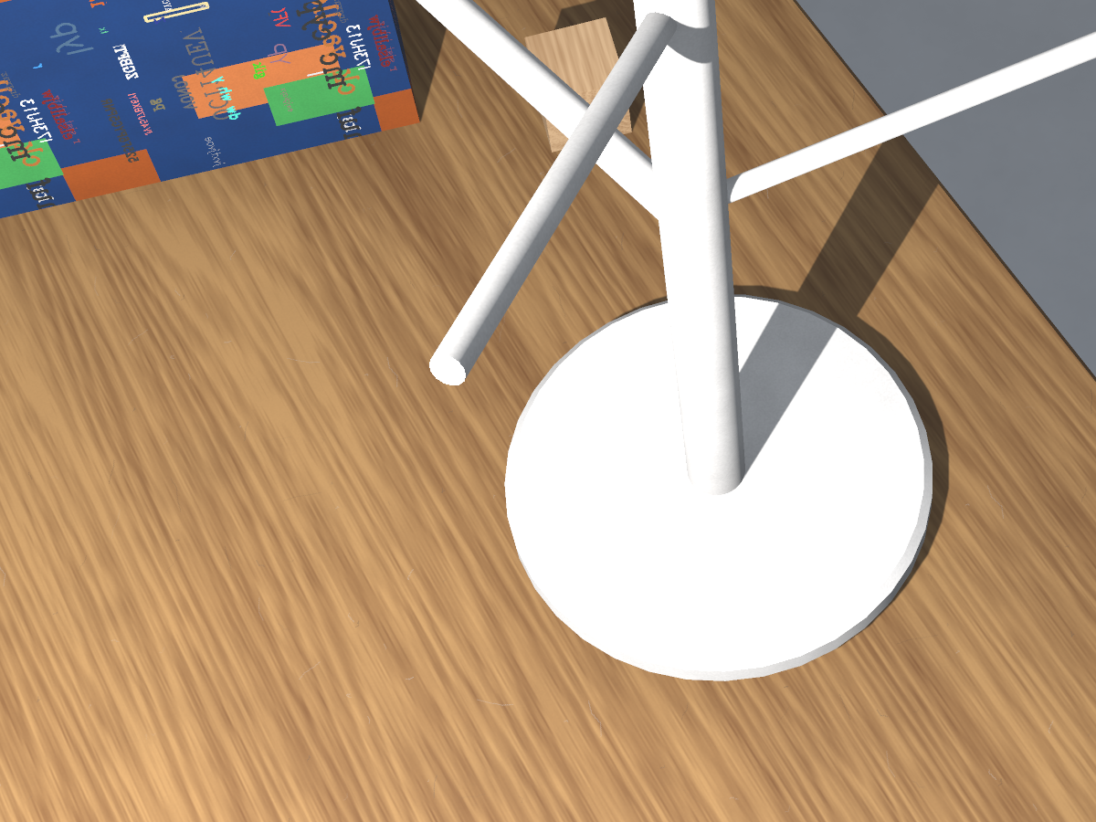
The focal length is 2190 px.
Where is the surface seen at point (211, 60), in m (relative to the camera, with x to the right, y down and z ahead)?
(-0.123, -0.128, 0.799)

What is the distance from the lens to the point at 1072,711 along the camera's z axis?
2.319 ft

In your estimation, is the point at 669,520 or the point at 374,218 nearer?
the point at 669,520

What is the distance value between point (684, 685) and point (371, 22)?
26.7 cm

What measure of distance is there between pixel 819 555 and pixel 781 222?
0.476ft

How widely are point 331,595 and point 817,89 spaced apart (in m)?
0.272

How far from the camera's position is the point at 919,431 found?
2.454ft

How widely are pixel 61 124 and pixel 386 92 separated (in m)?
0.122

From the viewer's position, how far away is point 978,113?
1.875 metres

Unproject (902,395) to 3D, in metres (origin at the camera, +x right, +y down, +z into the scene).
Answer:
(0.122, -0.005, 0.755)

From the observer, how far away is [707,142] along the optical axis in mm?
574

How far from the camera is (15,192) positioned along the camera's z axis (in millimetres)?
841

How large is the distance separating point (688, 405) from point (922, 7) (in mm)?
1324

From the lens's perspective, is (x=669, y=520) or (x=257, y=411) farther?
(x=257, y=411)

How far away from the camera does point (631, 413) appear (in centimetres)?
76.3

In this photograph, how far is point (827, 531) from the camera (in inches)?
28.84

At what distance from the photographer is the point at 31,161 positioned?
2.713 feet

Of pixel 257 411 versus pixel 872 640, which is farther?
pixel 257 411

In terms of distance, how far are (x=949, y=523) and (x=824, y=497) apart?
0.045 meters

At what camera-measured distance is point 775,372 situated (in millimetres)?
765

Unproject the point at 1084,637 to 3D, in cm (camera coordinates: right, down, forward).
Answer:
(17.6, 7.4, 71.9)
